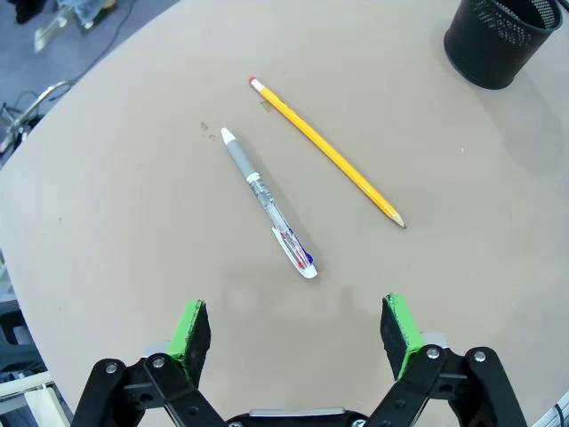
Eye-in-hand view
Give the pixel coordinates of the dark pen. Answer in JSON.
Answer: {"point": null}
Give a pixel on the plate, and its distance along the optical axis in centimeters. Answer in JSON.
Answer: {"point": null, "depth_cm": null}
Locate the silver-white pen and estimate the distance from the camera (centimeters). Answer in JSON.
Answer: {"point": [268, 203], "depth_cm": 24.7}
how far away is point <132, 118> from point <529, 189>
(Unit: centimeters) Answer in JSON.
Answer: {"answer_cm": 37.6}
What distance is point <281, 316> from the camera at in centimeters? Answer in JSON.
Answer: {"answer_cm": 24.2}
